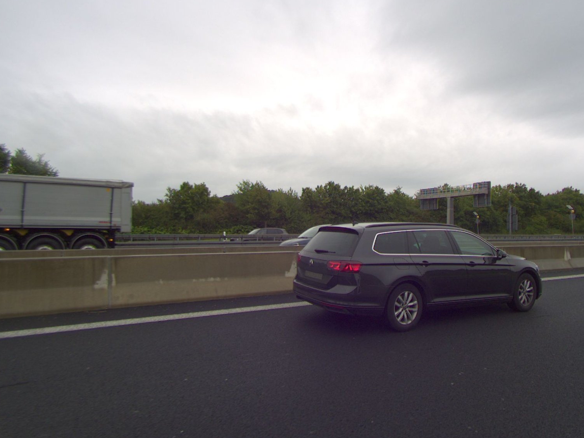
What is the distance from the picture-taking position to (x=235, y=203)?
7602 cm

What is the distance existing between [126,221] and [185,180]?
64.3m

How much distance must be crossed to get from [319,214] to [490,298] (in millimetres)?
72255

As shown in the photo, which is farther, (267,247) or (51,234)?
(267,247)

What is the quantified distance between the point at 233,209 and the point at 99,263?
69.2m

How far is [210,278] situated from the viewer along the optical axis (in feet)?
23.7

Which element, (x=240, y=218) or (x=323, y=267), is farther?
(x=240, y=218)

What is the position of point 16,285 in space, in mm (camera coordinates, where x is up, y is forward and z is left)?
(-953, 5935, 4100)

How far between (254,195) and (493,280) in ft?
163

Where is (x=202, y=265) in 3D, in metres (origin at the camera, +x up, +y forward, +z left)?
(-0.82, 7.17, 1.65)

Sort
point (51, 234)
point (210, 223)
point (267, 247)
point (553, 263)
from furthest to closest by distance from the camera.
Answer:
1. point (210, 223)
2. point (267, 247)
3. point (51, 234)
4. point (553, 263)

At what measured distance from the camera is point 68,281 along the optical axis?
6.18 metres

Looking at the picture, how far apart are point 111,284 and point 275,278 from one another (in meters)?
3.44

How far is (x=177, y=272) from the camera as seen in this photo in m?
6.95

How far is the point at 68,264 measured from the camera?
20.4 feet

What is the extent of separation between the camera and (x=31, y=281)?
19.6ft

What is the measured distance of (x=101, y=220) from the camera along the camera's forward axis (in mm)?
14399

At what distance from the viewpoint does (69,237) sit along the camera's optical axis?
560 inches

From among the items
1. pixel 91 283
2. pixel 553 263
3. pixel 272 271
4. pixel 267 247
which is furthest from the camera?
pixel 267 247

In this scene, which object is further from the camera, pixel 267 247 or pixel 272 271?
pixel 267 247

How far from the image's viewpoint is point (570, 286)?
8.58 meters

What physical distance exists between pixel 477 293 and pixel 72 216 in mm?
13436

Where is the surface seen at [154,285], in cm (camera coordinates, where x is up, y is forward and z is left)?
(-109, 674, 238)
